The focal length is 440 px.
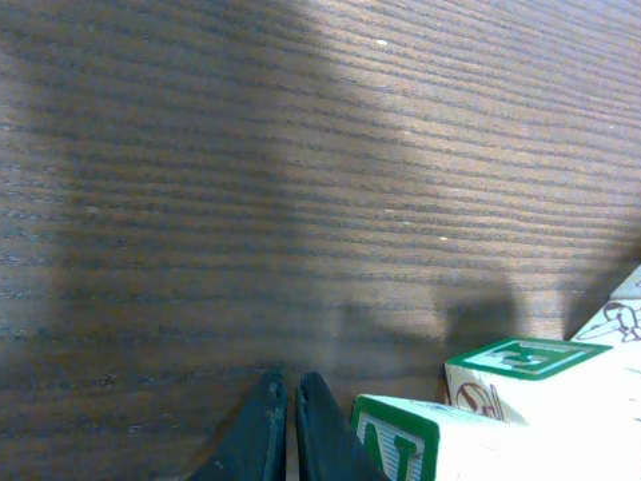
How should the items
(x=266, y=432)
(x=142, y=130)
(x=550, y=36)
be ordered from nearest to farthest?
(x=266, y=432) → (x=142, y=130) → (x=550, y=36)

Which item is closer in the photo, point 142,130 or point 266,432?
point 266,432

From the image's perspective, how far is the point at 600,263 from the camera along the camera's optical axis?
0.160 meters

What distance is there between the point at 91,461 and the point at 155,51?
3.36 inches

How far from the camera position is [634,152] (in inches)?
7.01

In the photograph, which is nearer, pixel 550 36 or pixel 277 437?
pixel 277 437

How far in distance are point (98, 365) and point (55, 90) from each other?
0.181 feet

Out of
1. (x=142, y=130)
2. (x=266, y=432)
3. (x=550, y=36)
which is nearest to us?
(x=266, y=432)

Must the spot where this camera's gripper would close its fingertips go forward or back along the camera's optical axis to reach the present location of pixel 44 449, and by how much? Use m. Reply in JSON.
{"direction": "back", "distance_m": 0.019}

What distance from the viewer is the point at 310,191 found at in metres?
0.107

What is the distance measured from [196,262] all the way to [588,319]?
0.135 m

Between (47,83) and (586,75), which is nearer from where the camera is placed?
(47,83)

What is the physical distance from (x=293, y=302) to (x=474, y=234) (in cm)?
6.3

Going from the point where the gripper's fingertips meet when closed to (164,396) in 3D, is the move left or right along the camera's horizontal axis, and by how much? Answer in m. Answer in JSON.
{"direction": "left", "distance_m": 0.024}

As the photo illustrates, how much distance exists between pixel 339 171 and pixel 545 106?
8.9 cm

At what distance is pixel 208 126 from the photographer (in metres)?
0.097

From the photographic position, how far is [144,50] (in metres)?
0.092

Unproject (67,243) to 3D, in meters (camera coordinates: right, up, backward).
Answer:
(-0.049, -0.001, -0.081)

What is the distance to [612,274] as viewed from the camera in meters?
0.162

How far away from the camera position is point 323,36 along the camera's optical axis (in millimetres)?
114

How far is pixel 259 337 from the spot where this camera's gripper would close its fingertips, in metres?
0.014

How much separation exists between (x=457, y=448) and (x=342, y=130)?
77 mm

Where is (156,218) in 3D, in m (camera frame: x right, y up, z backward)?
(-0.035, 0.005, -0.089)

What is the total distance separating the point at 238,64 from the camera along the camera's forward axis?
0.334 feet

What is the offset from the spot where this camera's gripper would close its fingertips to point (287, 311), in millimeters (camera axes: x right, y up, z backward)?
(0, 17, -6)

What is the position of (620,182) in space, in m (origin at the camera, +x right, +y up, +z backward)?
(0.113, 0.022, -0.171)

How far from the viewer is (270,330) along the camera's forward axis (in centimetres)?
9.9
